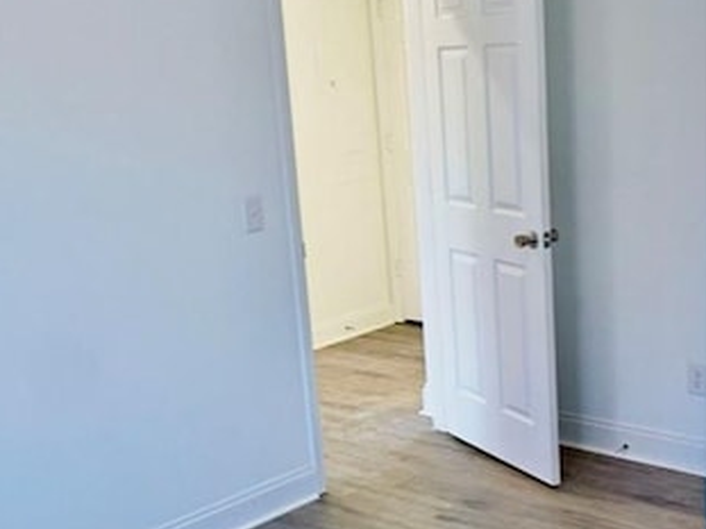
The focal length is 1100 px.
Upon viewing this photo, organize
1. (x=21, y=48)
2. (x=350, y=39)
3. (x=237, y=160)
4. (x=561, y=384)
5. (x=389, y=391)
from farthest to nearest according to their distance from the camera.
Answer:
(x=350, y=39), (x=389, y=391), (x=561, y=384), (x=237, y=160), (x=21, y=48)

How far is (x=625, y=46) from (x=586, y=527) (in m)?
1.67

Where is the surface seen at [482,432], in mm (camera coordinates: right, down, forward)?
(502, 654, 4242)

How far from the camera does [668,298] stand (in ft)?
13.0

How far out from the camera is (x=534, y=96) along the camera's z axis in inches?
146

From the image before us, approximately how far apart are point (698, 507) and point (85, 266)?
7.08ft

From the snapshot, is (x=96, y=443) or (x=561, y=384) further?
(x=561, y=384)

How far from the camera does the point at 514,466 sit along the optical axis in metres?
4.10

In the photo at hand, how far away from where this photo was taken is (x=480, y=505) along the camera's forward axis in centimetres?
382

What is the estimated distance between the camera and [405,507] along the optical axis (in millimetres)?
3859

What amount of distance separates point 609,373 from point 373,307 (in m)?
2.46

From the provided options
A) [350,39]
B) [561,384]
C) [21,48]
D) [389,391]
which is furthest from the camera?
[350,39]

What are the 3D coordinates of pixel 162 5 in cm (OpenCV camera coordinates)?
(-58, -79, 340)

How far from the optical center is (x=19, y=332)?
314 centimetres

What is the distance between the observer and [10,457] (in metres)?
3.15

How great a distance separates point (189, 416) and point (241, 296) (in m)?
0.44

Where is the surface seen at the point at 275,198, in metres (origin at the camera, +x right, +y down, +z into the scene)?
(-0.27, -0.22, 3.78)

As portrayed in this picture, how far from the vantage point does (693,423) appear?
395 centimetres

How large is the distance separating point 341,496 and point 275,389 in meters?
0.50

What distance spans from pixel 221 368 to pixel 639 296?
61.2 inches

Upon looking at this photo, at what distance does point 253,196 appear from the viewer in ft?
12.2

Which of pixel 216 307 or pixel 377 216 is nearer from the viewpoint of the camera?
pixel 216 307

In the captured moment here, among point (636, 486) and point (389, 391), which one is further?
point (389, 391)
